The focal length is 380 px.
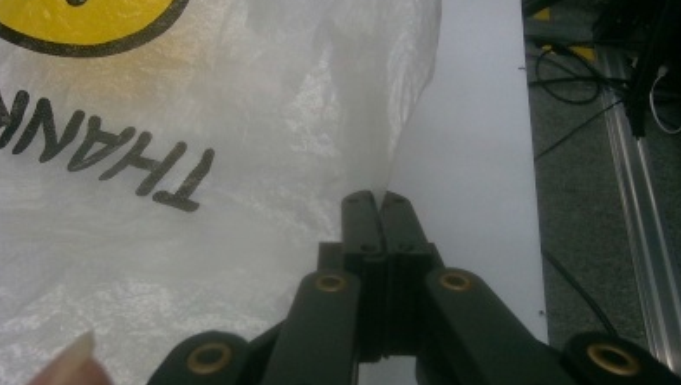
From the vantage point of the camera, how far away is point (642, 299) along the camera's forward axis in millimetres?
841

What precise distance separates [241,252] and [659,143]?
1299 mm

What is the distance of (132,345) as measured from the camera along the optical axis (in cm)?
11.1

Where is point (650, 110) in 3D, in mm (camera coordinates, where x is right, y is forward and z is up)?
(887, 1074, 236)

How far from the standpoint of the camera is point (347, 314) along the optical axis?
2.47 inches

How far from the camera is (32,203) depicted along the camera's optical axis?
15.5cm

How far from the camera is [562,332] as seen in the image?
2.657 ft

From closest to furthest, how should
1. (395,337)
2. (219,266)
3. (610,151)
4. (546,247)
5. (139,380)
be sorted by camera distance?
(395,337) < (139,380) < (219,266) < (546,247) < (610,151)

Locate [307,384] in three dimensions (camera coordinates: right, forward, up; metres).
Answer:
(-0.004, 0.049, -0.025)

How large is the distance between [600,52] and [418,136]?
4.409ft

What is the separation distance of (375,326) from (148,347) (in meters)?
0.074

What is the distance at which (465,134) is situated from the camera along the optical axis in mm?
178

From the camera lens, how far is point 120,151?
0.525 ft

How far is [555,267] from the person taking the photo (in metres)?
0.875

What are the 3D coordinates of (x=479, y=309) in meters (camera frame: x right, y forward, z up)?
(0.023, 0.063, -0.020)

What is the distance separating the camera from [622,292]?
0.848 metres

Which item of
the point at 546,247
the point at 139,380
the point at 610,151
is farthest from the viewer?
the point at 610,151

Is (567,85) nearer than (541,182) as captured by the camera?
No

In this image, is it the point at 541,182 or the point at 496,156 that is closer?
the point at 496,156

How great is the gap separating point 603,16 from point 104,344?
1506 millimetres

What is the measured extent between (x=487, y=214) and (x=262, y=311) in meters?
0.099

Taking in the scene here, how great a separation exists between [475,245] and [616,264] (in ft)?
3.113
